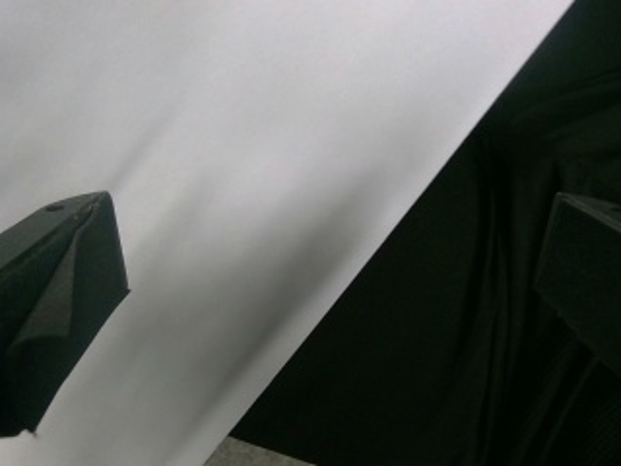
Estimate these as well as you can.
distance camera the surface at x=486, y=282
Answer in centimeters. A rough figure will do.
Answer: Around 22 centimeters
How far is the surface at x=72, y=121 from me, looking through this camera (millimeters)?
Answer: Around 104 millimeters
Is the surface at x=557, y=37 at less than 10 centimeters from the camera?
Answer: Nope
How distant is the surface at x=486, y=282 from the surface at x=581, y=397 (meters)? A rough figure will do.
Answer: Around 0.08 meters
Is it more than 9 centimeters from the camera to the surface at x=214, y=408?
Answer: Yep
